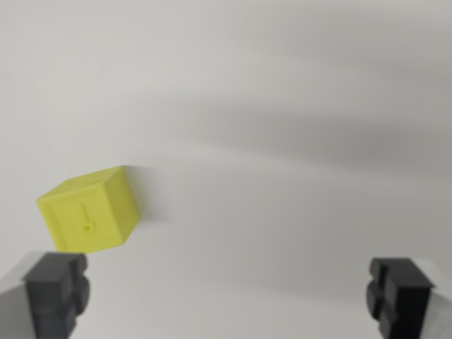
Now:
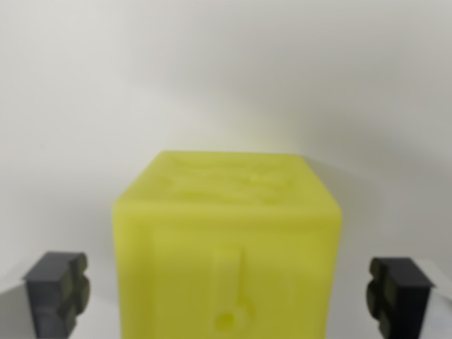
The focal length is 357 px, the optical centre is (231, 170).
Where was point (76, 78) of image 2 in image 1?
[21, 161]
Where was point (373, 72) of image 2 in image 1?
[131, 125]
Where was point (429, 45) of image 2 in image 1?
[147, 109]
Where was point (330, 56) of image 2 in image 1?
[112, 124]
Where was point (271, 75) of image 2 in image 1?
[93, 138]
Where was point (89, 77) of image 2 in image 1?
[26, 159]
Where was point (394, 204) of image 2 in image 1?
[165, 173]
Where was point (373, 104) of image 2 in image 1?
[137, 137]
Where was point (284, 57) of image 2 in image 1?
[95, 130]
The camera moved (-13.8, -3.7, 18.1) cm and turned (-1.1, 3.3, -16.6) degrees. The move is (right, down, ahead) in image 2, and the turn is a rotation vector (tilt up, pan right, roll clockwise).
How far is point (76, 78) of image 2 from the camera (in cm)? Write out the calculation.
Same point in image 1: (21, 161)
Lens distortion: small
Without the rotation = (21, 161) rotated by (1.1, -3.3, 16.6) degrees = (5, 89)
Parallax in x = 5 - 76 = -71 px
Pixels from centre = 5 - 231 = -226 px
Depth = (focal length · move right - pixels from centre · move ahead) / parallax = (357 · (-13.8) - (-226) · 18.1) / (-71) = (-4926.6 - (-4090.6)) / (-71) = -836 / (-71) = 11.8 cm
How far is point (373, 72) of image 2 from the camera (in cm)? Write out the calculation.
Same point in image 1: (131, 125)
Lens distortion: small
Without the rotation = (131, 125) rotated by (1.1, -3.3, 16.6) degrees = (127, 87)
Parallax in x = 127 - 373 = -246 px
Pixels from centre = 127 - 231 = -104 px
Depth = (focal length · move right - pixels from centre · move ahead) / parallax = (357 · (-13.8) - (-104) · 18.1) / (-246) = (-4926.6 - (-1882.4)) / (-246) = -3044.2 / (-246) = 12.4 cm
